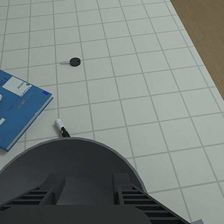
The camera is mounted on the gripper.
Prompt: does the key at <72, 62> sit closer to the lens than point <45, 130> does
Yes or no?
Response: No

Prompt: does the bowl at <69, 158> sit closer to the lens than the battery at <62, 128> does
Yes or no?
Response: Yes

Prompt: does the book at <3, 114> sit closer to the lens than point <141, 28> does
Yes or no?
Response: Yes

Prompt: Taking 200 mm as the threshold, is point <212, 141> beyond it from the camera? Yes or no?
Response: Yes

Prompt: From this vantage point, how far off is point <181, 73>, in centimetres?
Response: 43.9 cm

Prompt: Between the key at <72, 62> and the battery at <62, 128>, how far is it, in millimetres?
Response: 153 mm

